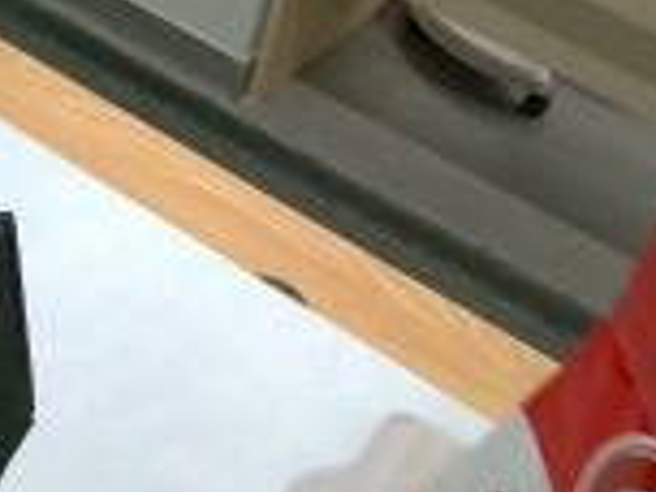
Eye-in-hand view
What distance separates point 92,416 from point 269,49, in centimeters? Leave out the unit. -> 135.0
What's the range from the camera to point 58,373, in centimeters? Leave out the unit. -> 43.2
Camera-to-point 92,416 range, in centimeters? Leave out the unit. -> 42.0
Compute the depth of point 269,49 in camera coordinates. Give it in centimeters. Leave out the unit. -> 169.8
depth of point 390,243
Give it in centimeters. Leave out the unit. -> 155.7
how far apart point 390,243 and point 58,373
Give it in centimeters. Leave out the unit. -> 114.9
